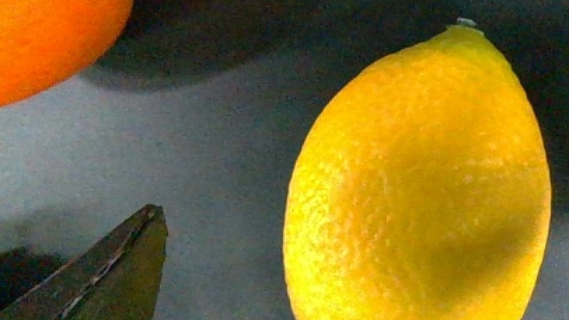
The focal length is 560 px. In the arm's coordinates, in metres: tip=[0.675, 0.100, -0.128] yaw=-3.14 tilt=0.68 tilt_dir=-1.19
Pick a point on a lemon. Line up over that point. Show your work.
Lemon: at (416, 218)
Spot straight below the gripper: (406, 224)
Offset right in the image ~ 0.002 m
Offset up in the image ~ 0.001 m
Image right, in the arm's axes = (cos(yaw), sin(yaw)) = (cos(-3.14), sin(-3.14)) = (-1.000, -0.002)
Image up, in the arm's axes = (-sin(yaw), cos(yaw)) = (0.002, -1.000)
Move = offset right * image right + offset up * image up = 0.002 * (-1.000, -0.002) + 0.001 * (0.002, -1.000) = (-0.002, -0.001) m
Goal = tip + move = (0.675, 0.100) + (-0.002, -0.001) = (0.673, 0.099) m
Length of the move = sqrt((-0.002)**2 + (-0.001)**2) = 0.002 m
Lined up before moving (within 0.02 m)? 0.002 < 0.02, so yes
